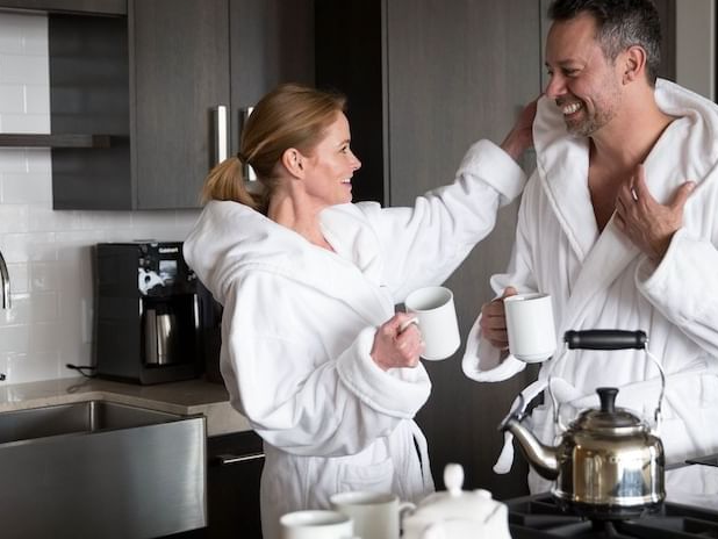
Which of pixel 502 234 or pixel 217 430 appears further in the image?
pixel 502 234

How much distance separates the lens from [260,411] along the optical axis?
2.19 m

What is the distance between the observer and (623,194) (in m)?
2.38

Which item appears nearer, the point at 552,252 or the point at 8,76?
the point at 552,252

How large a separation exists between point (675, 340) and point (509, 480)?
1822mm

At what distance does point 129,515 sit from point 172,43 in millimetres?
1342

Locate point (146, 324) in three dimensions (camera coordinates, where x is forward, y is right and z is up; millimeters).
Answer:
(3581, -603, -157)

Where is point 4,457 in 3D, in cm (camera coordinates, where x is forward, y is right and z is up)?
(288, -81, -43)

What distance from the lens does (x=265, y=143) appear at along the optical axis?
2465 mm

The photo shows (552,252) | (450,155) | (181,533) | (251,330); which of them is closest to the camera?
(251,330)

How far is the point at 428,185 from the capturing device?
3.86 meters

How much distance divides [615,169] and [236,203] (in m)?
0.79

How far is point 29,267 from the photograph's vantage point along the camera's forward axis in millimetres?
3679

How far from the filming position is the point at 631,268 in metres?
2.50

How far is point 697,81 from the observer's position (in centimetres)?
465

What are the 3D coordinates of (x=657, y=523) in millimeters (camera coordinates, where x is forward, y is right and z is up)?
(1763, 410, -350)

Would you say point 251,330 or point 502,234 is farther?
point 502,234

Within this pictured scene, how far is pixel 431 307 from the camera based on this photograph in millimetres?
2163

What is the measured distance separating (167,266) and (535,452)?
1946mm

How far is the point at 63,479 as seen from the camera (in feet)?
9.77

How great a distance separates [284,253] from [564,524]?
0.79 metres

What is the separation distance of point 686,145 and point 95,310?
6.33 ft

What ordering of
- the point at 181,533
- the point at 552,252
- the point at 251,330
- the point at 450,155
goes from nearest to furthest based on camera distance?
the point at 251,330 < the point at 552,252 < the point at 181,533 < the point at 450,155
